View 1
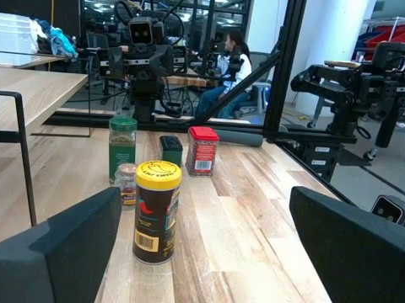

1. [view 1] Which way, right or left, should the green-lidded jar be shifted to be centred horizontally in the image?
right
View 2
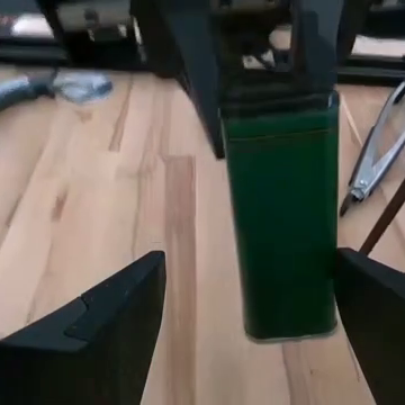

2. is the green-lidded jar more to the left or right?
right
